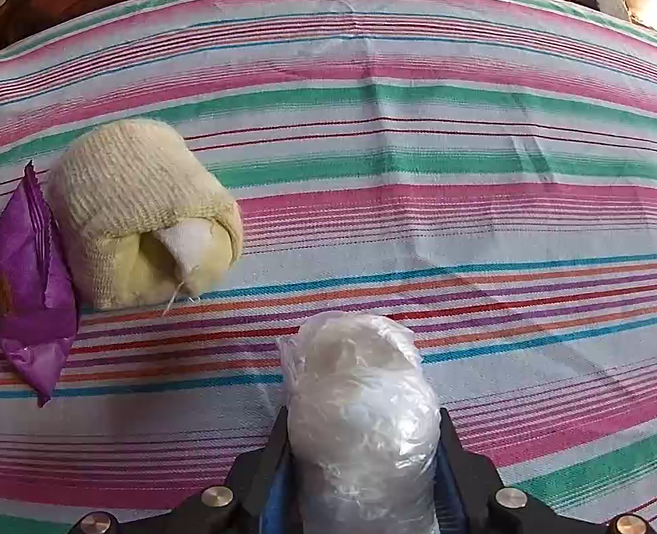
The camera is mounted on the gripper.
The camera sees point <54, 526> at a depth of 9.9 centimeters.
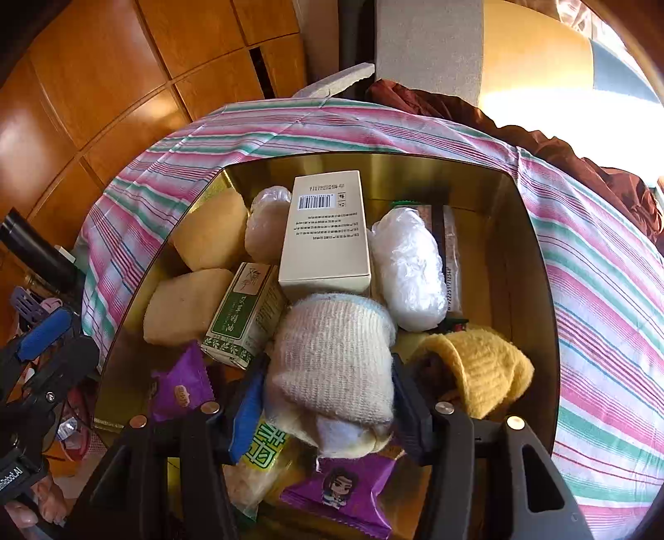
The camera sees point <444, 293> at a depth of 12.9 centimeters.
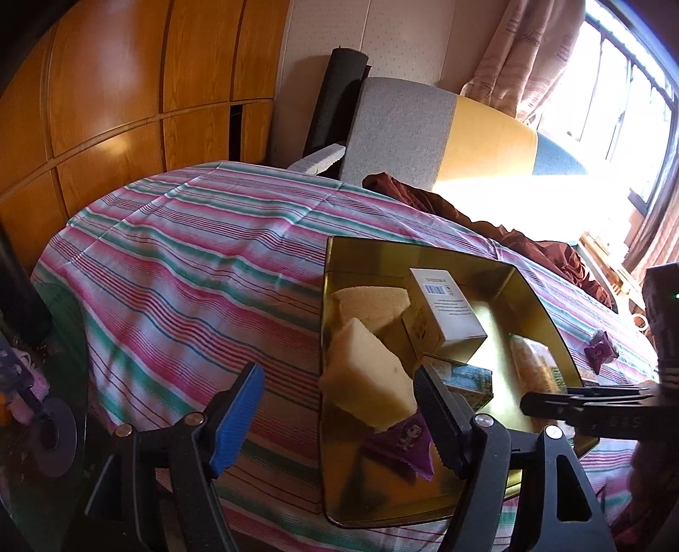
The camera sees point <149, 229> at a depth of 34.0 centimeters.
